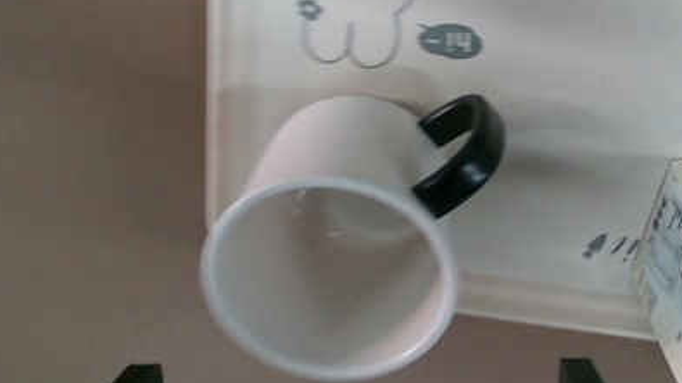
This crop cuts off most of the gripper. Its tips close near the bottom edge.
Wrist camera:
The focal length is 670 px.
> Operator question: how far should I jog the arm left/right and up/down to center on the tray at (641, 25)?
Shift it 0.110 m to the right and 0.093 m up.
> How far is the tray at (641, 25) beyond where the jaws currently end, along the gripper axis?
0.131 m forward.
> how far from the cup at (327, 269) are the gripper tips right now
About 0.147 m.
